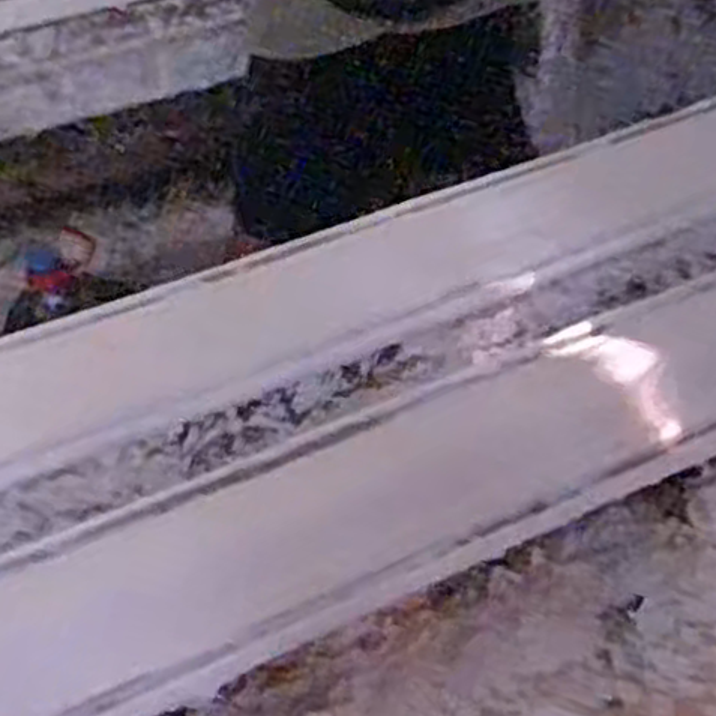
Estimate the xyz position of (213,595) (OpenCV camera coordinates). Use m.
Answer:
(-0.073, 0.119, 0.565)

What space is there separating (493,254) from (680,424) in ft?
0.878

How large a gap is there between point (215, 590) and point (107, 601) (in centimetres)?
5.5

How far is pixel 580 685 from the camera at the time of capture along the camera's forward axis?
565 millimetres

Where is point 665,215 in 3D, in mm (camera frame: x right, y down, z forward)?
(232, -109, 856)

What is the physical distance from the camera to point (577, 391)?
2.223 feet

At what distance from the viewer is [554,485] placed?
611 millimetres

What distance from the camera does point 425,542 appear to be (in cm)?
57.2

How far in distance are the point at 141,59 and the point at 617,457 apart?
42.29 inches

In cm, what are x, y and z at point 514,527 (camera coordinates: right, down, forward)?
(8.1, 8.8, 59.5)

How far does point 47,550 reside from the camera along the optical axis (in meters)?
0.591

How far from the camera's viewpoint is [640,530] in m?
0.643

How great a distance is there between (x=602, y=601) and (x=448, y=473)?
102 millimetres

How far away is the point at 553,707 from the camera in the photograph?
55.7 cm

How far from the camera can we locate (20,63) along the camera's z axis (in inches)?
55.65

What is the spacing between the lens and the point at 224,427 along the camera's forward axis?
700 mm
